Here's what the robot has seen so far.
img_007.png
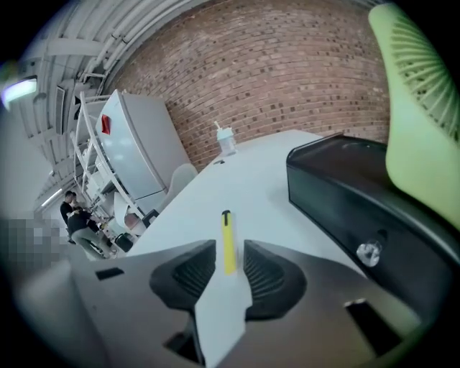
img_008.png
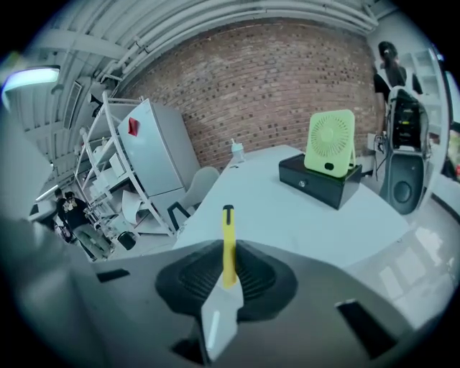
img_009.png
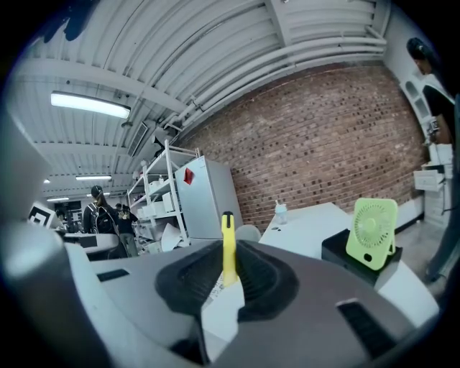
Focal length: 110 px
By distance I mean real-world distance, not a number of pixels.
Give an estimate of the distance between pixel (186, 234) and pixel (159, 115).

223.3 cm

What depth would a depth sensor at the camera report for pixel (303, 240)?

47.6 cm

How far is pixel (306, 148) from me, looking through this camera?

108.4 cm

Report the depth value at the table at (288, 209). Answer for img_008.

27.1 cm

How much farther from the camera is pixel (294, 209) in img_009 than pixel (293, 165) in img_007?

97.9 cm

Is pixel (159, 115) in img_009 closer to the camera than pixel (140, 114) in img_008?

no

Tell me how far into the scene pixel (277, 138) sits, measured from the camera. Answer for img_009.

124.2 cm

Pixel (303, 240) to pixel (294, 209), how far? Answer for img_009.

70.1 cm

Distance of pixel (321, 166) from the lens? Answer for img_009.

102.0 cm

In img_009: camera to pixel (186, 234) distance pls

122.3 cm

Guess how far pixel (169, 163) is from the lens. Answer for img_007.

84.8 cm

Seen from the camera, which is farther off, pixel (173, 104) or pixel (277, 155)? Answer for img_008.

pixel (173, 104)

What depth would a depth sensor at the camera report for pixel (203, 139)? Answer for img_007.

108.2 cm

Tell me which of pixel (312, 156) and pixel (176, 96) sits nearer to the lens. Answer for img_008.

pixel (312, 156)

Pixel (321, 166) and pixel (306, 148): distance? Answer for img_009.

27.2 cm

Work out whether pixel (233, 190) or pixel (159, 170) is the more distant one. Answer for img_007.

pixel (159, 170)

